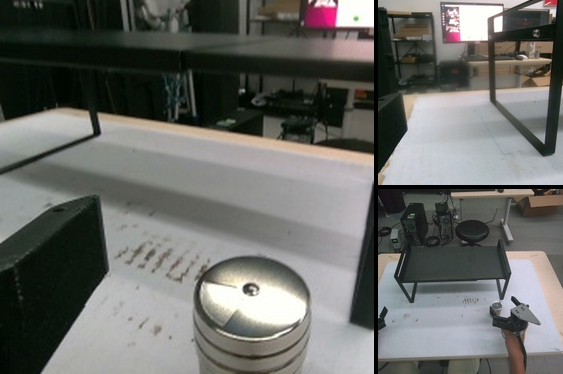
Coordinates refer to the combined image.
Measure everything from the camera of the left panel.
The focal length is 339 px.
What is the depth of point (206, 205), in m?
0.327
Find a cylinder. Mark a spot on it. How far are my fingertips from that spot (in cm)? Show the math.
Where the fingertips would meet: pixel (265, 211), depth ≈ 11.2 cm
Cylinder: pixel (251, 310), depth ≈ 10.9 cm
Forward = object depth − fingertip depth = 10.9 − 11.2 = -0.3 cm
Right of the fingertips ≈ -0.5 cm
Down from the fingertips ≈ 3.2 cm
Straight-line distance = √(forward² + right² + down²) = √((-0.3)² + (-0.5)² + 3.2²) = 3.3 cm
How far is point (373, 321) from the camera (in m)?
0.193
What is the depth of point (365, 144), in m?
1.172
